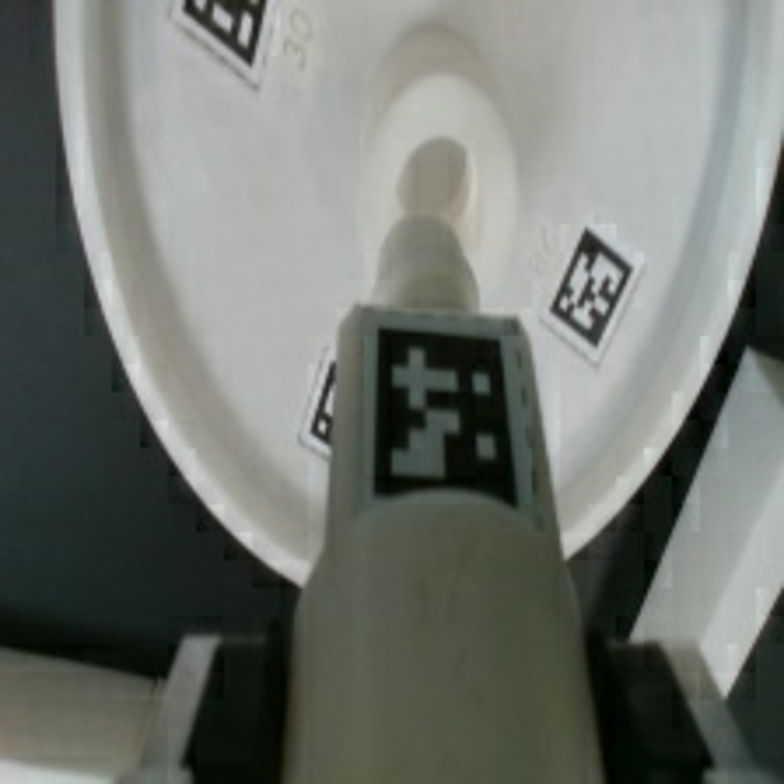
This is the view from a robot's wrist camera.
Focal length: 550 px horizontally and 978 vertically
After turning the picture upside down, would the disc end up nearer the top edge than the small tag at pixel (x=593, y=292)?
no
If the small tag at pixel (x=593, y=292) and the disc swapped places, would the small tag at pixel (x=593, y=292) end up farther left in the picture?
yes
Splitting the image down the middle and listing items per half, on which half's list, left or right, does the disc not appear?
right
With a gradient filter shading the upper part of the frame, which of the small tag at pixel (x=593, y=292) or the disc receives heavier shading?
the disc
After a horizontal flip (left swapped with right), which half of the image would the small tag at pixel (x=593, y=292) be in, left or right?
left
